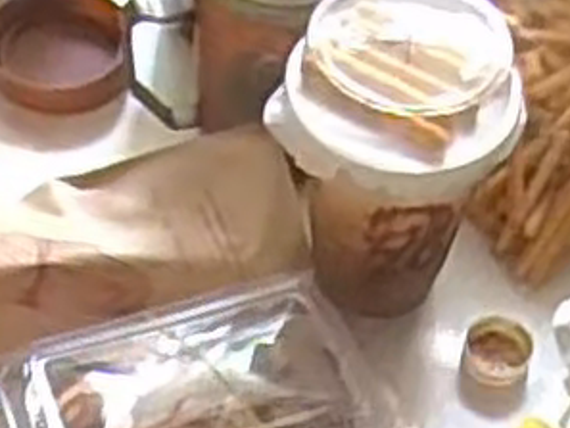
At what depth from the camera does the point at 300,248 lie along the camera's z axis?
0.593 metres

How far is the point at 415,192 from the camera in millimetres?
509

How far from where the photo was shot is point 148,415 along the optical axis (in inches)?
20.04

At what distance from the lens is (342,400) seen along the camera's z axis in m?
0.514

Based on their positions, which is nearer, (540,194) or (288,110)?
(288,110)

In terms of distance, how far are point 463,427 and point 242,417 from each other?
11.6cm

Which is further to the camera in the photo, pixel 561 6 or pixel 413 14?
pixel 561 6

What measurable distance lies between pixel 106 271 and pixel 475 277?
0.563 feet

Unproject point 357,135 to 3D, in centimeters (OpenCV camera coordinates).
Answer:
(2.8, -3.0, 51.3)

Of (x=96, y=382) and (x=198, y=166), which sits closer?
(x=96, y=382)

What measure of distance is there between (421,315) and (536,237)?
67 mm

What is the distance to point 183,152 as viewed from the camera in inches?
24.68

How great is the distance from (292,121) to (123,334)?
0.110 m

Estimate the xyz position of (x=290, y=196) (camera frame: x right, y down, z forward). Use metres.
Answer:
(0.003, -0.008, 0.607)

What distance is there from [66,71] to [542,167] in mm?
248

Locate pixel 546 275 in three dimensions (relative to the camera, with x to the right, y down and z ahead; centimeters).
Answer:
(12.3, 2.9, 61.8)

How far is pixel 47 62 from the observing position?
68.9cm

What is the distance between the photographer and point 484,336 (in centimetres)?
59.0

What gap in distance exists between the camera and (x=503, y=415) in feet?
1.898

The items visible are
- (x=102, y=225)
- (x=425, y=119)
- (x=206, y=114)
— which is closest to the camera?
(x=425, y=119)

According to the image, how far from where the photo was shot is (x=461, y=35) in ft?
1.718

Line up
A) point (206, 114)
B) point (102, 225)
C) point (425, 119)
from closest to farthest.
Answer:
point (425, 119) → point (102, 225) → point (206, 114)

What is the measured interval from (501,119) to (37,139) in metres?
0.250
